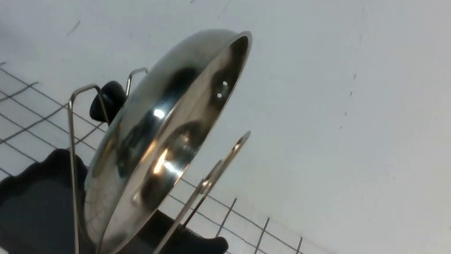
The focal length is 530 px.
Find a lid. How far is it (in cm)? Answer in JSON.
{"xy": [161, 127], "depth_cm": 34.1}
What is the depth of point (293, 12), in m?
0.576
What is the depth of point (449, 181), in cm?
61.0
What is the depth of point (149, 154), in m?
0.348
